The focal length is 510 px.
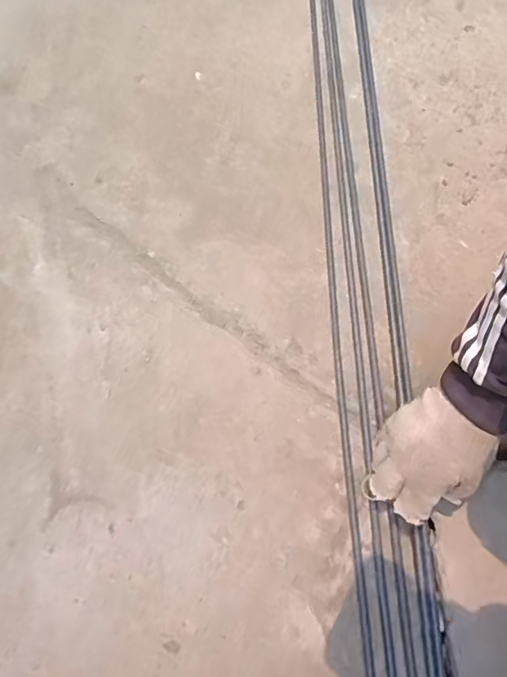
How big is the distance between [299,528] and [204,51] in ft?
2.20

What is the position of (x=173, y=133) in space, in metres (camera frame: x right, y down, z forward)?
(-0.106, -0.295, 0.716)

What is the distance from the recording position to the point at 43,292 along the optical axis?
683 millimetres

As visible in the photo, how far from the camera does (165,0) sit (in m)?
0.79

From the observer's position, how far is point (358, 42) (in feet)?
2.28

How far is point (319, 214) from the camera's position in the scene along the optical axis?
63.2cm

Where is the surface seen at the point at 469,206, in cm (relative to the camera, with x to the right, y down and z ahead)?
(28.0, -16.9, 60.2)

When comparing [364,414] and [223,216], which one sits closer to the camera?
[364,414]

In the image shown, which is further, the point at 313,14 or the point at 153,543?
the point at 313,14

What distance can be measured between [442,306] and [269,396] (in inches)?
8.90

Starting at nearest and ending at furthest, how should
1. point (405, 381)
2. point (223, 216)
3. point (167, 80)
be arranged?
point (405, 381) < point (223, 216) < point (167, 80)

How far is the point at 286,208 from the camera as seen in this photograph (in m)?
0.65

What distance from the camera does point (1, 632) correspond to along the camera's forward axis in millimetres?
585

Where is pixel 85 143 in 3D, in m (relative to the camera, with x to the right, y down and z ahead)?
(-0.228, -0.282, 0.740)

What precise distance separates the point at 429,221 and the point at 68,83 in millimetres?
574

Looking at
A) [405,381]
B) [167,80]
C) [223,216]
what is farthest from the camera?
[167,80]

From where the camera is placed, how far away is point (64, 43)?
31.28 inches

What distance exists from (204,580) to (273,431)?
0.496 ft

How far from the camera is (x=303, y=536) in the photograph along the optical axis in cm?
54.9

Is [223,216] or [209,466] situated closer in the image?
[209,466]

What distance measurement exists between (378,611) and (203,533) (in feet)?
0.61

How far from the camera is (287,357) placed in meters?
0.60

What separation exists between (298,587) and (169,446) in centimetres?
19.1
